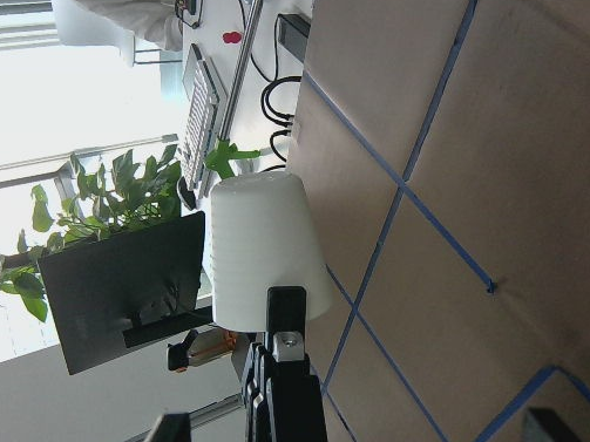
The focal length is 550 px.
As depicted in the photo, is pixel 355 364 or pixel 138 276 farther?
pixel 138 276

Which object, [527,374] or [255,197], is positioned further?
[527,374]

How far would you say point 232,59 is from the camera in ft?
3.70

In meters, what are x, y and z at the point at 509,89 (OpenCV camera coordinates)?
(0.178, -0.109, 0.448)

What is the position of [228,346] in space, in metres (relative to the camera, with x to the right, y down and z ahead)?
(-0.179, 0.338, 1.471)

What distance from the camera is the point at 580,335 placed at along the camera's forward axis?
0.44 meters

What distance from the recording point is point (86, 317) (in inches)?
45.41

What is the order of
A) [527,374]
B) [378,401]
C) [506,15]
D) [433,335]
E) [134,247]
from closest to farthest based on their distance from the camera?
1. [506,15]
2. [527,374]
3. [433,335]
4. [378,401]
5. [134,247]

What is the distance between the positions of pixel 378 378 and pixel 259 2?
0.59 m

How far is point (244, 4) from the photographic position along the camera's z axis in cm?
101.2

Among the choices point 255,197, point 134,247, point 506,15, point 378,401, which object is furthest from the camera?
point 134,247

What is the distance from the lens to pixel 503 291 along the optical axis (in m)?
0.51

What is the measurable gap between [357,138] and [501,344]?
0.947 ft

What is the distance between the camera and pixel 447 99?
512 millimetres

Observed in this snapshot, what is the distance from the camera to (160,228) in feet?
3.48

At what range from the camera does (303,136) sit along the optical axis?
0.79m

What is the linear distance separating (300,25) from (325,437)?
680 mm

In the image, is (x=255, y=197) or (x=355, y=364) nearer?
(x=255, y=197)

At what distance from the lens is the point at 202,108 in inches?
50.11

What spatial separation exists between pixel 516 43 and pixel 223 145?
0.70 m

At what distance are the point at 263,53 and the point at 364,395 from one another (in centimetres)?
61.4

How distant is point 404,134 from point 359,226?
16.5 centimetres

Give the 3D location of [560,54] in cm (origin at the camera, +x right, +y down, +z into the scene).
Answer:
(19.7, -12.4, 39.9)
